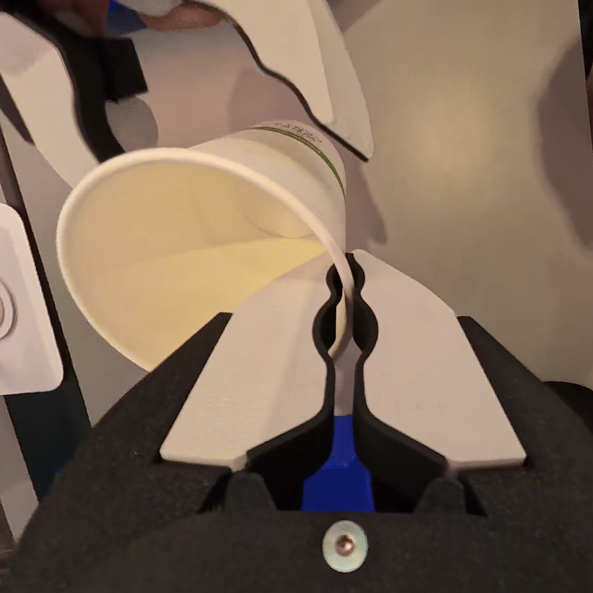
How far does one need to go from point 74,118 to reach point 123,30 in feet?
1.085

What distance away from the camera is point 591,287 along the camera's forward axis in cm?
30.1

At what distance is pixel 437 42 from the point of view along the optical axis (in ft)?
0.988

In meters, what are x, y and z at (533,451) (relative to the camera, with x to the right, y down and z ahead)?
(0.041, 0.026, 0.062)

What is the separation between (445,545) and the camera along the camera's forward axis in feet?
0.161

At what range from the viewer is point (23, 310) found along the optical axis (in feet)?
1.658

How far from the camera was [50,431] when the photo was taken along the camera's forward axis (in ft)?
1.772

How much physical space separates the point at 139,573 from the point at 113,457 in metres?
0.022

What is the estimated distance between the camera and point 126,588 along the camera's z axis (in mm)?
50

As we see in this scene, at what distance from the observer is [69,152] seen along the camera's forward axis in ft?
0.500

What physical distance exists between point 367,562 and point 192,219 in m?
0.126

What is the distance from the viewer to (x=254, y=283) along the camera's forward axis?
164 millimetres

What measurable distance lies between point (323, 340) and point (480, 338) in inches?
1.55

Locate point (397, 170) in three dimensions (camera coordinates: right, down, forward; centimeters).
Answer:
(9.5, -11.7, 33.4)

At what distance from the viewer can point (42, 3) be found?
14.1cm

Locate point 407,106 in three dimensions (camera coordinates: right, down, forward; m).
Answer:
(0.101, -0.171, 0.320)
